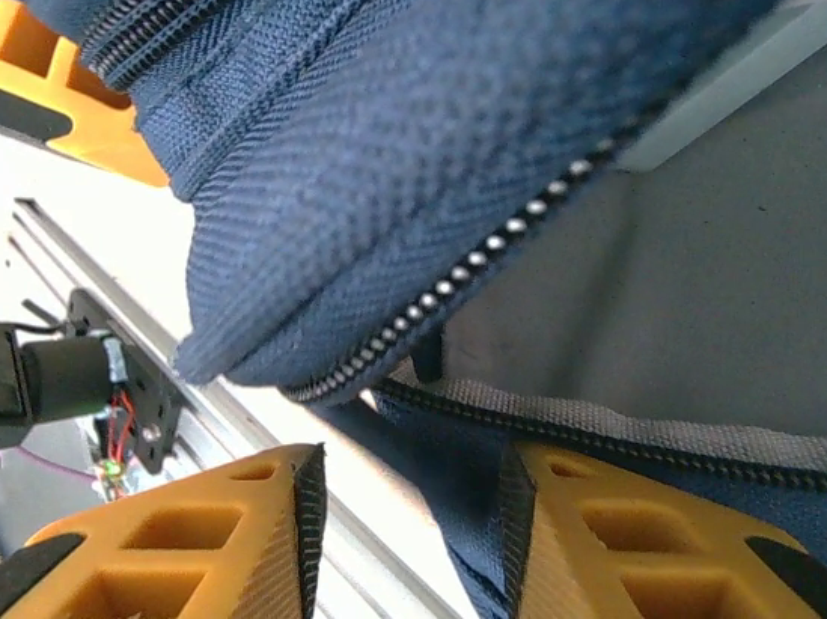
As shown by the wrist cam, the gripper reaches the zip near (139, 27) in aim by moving up.
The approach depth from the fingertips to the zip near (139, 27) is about 0.3 in.
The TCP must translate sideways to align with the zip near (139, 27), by 1.3 in left.
